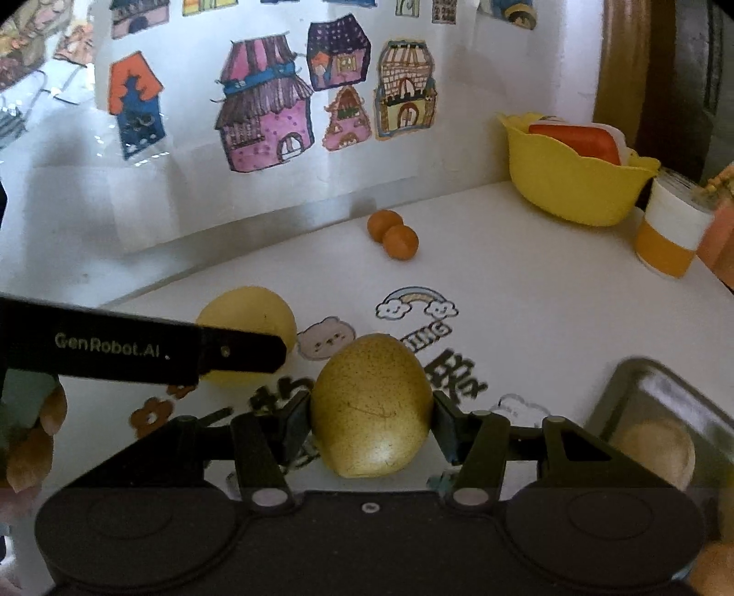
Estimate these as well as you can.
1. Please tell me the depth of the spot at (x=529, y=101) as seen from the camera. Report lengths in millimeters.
382mm, roughly.
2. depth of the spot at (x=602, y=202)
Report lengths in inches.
11.6in, roughly.
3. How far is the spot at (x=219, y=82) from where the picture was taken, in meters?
The camera is 0.191m from the spot at (x=219, y=82).
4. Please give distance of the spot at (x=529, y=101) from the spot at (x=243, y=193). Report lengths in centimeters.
I get 41.0cm.
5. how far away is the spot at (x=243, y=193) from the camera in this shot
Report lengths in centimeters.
Estimated at 25.7cm.
